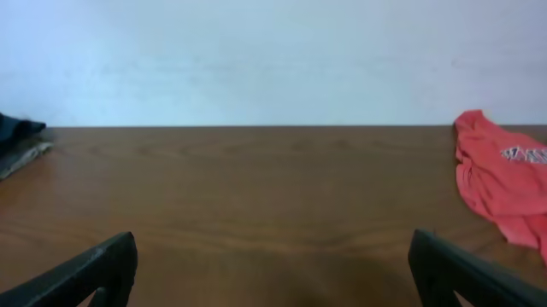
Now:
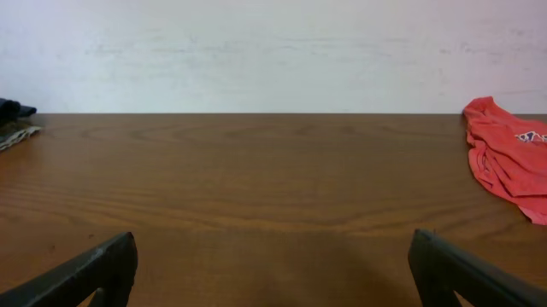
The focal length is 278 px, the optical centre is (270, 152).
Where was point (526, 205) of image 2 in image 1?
[504, 225]
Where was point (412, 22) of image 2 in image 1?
[404, 41]
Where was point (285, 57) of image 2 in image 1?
[282, 74]
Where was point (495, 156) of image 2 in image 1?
[479, 173]
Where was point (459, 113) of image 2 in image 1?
[450, 125]
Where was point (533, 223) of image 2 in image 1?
[509, 242]
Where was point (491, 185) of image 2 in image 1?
[474, 203]
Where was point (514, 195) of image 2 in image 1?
[493, 215]
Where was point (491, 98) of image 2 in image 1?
[480, 111]
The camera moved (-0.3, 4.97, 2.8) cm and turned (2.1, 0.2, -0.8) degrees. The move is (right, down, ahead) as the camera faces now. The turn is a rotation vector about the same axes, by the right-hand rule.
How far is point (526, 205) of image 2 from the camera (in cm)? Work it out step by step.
Same point in image 1: (504, 225)
Lens distortion: small
With the camera's turn undone = (504, 225) rotated by (-2.1, -0.2, 0.8) degrees = (504, 239)
Disparity in y = 239 − 205 = 34 px
Pixels from centre = 239 − 152 = 87 px
Depth = (focal length × move down − pixels from centre × move ahead) ÷ disparity = (278 × 4.97 − 87 × 2.8) ÷ 34 = (1381.66 − 243.6) ÷ 34 = 1138.06 ÷ 34 = 33.5 cm
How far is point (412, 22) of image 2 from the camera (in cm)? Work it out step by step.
Same point in image 1: (404, 41)
Lens distortion: small
With the camera's turn undone = (404, 41) rotated by (-2.1, -0.2, 0.8) degrees = (402, 55)
Disparity in y = 55 − 22 = 33 px
Pixels from centre = 55 − 152 = -97 px
Depth = (focal length × move down − pixels from centre × move ahead) ÷ disparity = (278 × 4.97 − (-97) × 2.8) ÷ 33 = (1381.66 − (-271.6)) ÷ 33 = 1653.26 ÷ 33 = 50.1 cm
